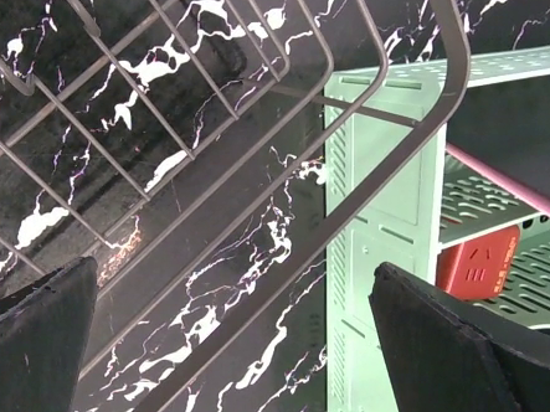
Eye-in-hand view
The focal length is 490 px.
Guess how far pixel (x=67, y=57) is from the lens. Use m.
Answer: About 0.220 metres.
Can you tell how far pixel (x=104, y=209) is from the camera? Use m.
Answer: 0.248 metres or so.
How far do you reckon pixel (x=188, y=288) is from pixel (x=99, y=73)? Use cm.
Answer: About 13.2 centimetres, straight-line.
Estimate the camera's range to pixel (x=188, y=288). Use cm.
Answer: Around 28.8 centimetres.
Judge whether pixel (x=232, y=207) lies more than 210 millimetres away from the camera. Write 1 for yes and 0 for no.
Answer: 1
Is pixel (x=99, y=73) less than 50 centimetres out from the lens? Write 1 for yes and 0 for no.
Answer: 1
